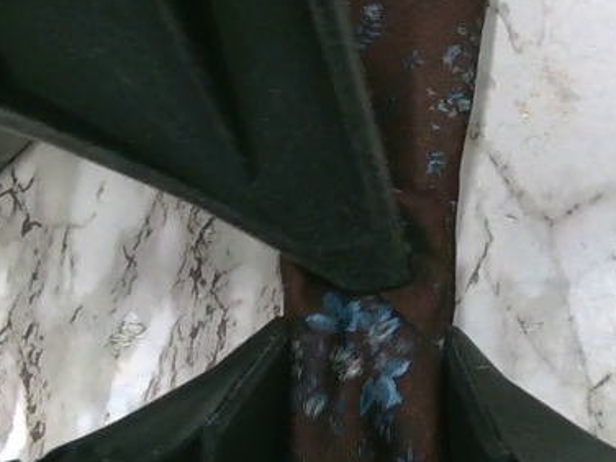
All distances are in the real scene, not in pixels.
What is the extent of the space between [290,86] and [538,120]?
8.1cm

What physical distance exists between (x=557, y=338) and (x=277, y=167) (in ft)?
0.26

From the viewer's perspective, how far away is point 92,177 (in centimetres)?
18.3

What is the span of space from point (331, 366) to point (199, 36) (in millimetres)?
63

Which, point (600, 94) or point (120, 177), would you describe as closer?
point (600, 94)

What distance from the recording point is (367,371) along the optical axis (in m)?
0.12

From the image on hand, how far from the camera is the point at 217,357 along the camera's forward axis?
161mm

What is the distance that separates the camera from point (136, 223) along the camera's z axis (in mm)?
176

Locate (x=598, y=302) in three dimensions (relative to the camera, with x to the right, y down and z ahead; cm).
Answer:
(6.9, 1.7, 14.4)

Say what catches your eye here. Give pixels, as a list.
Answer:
- tie (412, 108)

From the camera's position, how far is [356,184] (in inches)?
4.57

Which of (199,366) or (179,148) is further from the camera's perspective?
(199,366)

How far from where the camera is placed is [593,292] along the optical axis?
0.476ft

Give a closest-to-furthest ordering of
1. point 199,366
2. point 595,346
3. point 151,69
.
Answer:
point 151,69
point 595,346
point 199,366

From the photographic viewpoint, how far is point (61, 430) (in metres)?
0.17

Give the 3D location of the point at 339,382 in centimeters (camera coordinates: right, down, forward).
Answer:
(0.6, 2.9, 12.3)

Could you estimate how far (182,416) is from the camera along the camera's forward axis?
9.1cm

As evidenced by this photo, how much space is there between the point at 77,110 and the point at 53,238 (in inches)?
3.09
